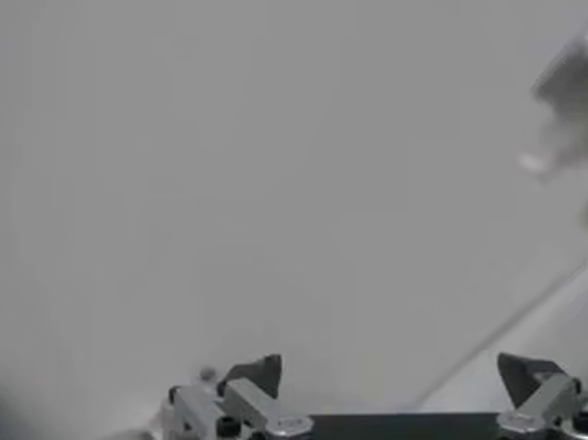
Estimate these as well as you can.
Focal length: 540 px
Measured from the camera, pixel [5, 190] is seventy-six centimetres away.
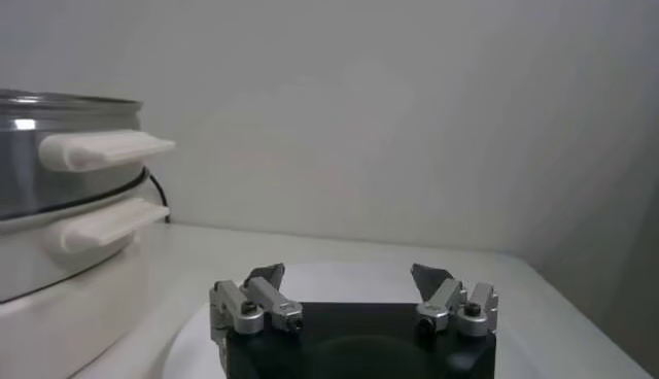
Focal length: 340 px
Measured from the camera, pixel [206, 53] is fifty-four centimetres away.
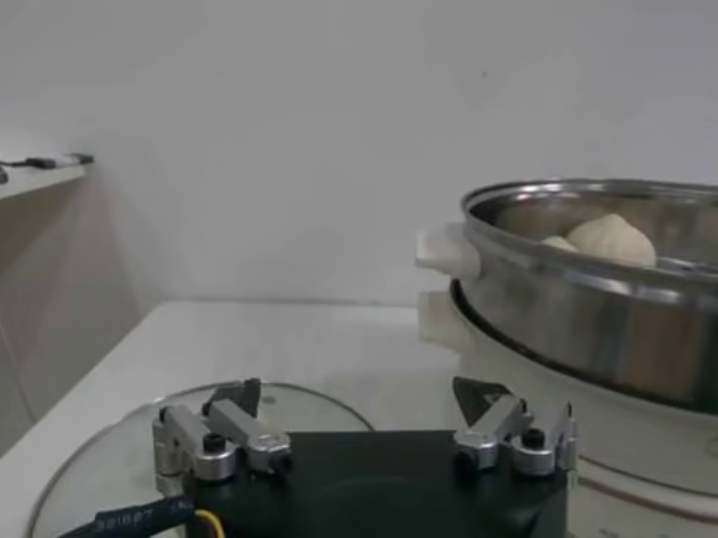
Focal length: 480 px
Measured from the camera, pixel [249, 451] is sixteen centimetres away.
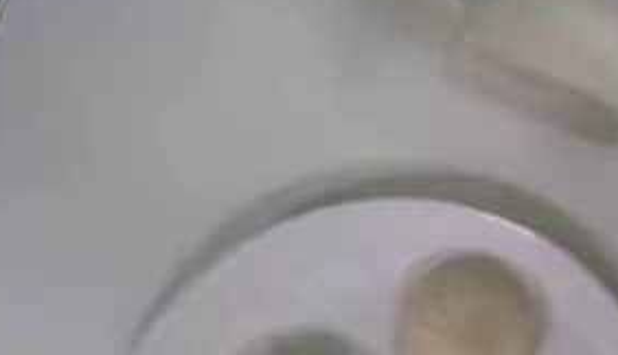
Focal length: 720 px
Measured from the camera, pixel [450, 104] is forty centimetres away.
